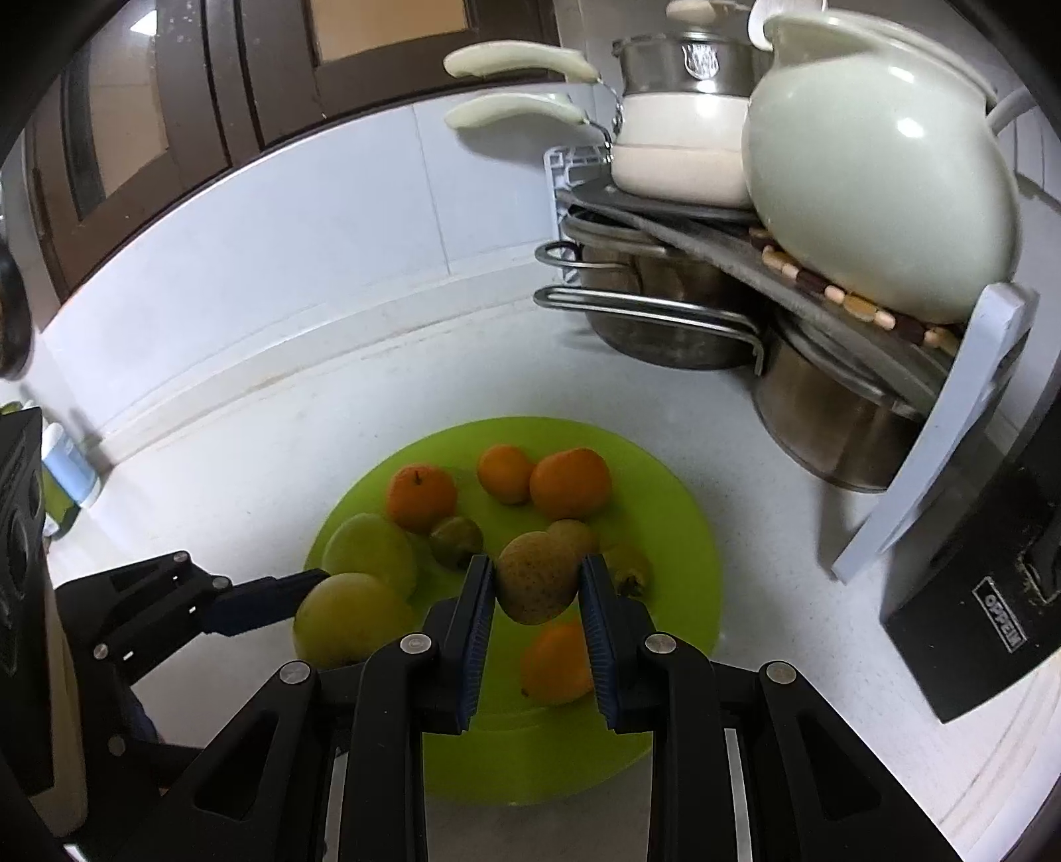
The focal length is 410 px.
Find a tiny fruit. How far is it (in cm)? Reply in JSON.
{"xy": [422, 492], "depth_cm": 20.8}
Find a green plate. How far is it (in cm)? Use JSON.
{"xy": [521, 752], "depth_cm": 13.4}
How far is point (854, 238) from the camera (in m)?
0.10
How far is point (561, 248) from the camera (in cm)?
31.3
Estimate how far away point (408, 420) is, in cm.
31.3
